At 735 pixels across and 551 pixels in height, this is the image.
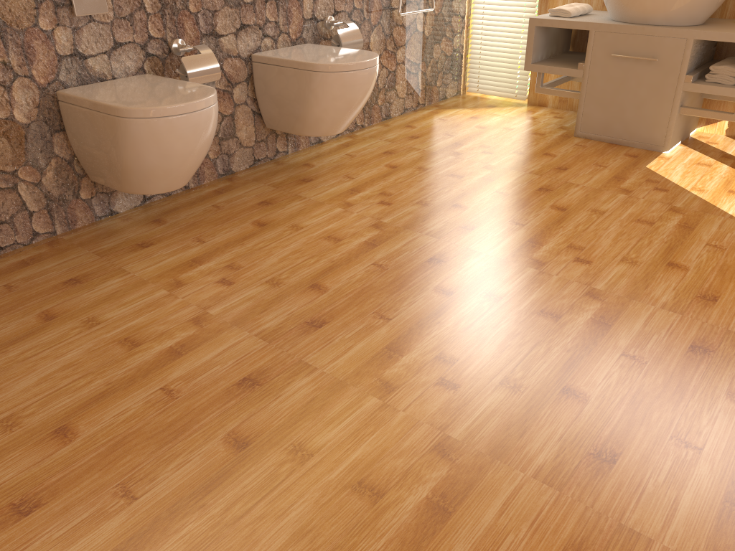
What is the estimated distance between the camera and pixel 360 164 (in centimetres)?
302

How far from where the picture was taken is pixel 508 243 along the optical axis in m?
2.25

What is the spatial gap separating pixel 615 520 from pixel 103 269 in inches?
66.6

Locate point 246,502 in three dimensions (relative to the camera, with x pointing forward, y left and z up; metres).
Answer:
(1.25, 0.24, -0.45)

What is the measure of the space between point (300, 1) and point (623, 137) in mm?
1723

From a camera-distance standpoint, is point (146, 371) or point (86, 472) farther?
point (146, 371)

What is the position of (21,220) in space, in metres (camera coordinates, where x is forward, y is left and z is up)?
(2.20, 1.20, 0.19)

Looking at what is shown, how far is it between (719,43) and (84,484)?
346 centimetres

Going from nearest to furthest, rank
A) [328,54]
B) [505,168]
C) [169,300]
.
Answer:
[169,300], [328,54], [505,168]

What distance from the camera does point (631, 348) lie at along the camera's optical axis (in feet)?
5.54

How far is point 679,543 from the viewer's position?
1.16 meters

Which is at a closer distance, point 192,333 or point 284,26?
point 192,333

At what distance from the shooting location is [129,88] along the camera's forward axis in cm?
217

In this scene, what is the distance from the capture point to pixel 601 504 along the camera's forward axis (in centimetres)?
124

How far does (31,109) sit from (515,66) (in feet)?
9.38

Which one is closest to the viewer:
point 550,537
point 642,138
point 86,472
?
point 550,537

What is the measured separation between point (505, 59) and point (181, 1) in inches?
88.7

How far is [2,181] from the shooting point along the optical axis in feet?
6.94

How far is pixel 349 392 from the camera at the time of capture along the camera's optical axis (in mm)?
1541

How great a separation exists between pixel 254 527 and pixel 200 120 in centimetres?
133

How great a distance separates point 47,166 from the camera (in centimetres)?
222

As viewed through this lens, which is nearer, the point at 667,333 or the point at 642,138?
the point at 667,333

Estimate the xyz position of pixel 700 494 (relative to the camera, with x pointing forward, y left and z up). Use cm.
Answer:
(125, -66, -43)
